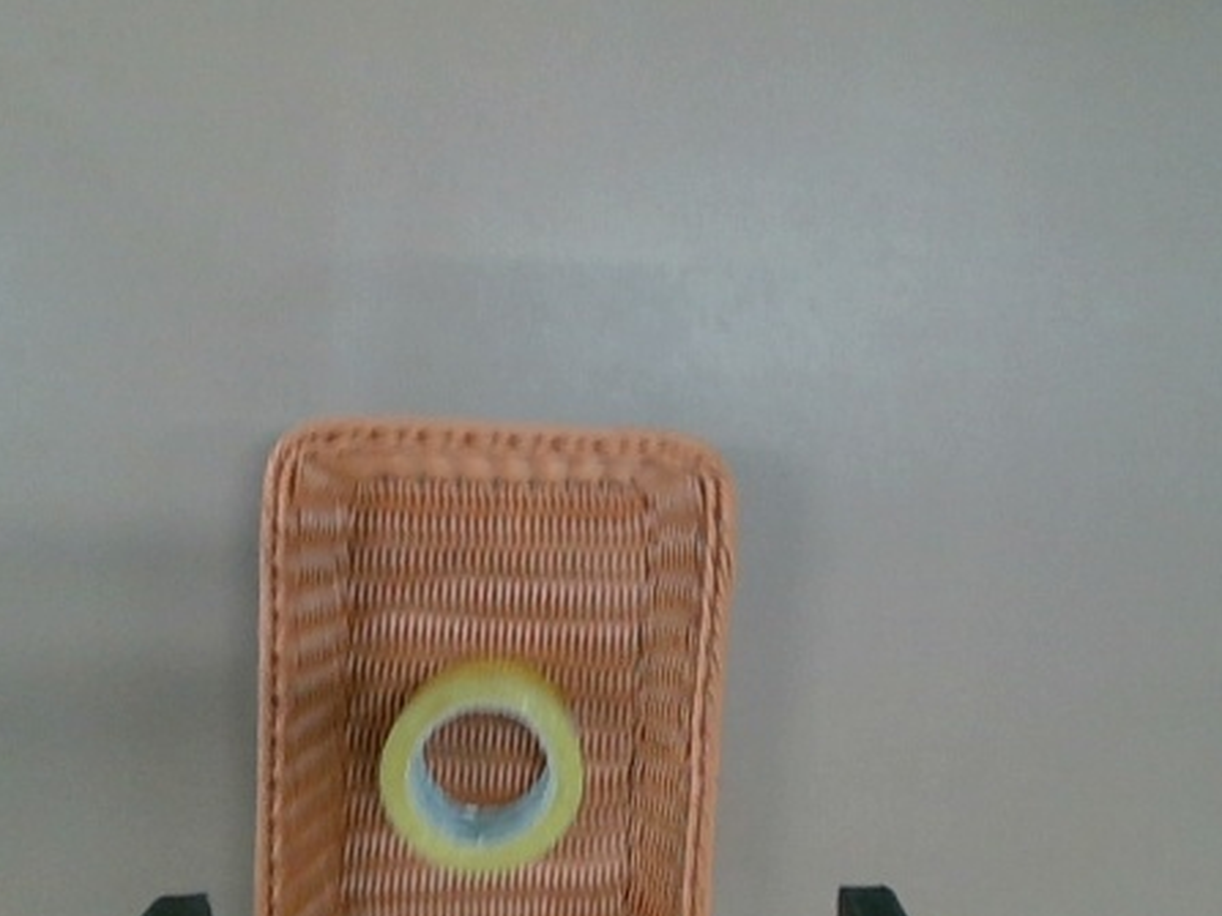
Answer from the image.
How much is the width of the tape in cm? Round it. Just the number.
11
How far does the camera sit from the tape in cm? Round it. Just the number.
60
